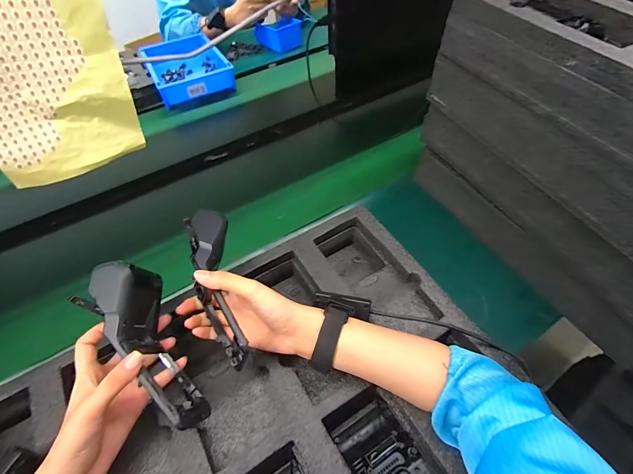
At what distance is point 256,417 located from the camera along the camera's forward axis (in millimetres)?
378

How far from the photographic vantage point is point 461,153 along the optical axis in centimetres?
53.6

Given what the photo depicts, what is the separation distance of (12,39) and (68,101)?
0.179ft

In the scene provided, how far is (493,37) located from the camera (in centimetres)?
41.4

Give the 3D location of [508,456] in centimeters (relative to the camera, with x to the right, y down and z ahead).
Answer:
(15.6, 17.8, 26.9)

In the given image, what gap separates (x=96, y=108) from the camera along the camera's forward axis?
314 mm

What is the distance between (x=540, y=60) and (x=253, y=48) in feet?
3.257

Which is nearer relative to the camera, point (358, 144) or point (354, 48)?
point (354, 48)

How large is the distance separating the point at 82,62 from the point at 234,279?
9.26 inches

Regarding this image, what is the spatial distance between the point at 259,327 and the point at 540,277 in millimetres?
419

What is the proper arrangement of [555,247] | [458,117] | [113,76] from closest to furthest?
[113,76] → [555,247] → [458,117]

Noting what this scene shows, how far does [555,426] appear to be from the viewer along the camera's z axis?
277 mm

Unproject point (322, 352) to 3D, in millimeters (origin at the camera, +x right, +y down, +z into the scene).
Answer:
(7, 123, 353)

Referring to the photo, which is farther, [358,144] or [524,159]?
[358,144]

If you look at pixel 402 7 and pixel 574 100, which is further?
pixel 402 7

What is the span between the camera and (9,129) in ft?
0.928

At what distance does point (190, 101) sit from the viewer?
0.923 m

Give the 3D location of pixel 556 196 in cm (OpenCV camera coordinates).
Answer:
(30.2, -5.1, 41.7)

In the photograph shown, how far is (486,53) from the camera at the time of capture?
16.90 inches

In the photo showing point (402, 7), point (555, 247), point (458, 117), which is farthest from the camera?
point (402, 7)

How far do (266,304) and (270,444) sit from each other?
14.2cm

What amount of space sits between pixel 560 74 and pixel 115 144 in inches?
18.96

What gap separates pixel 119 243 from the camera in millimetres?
727
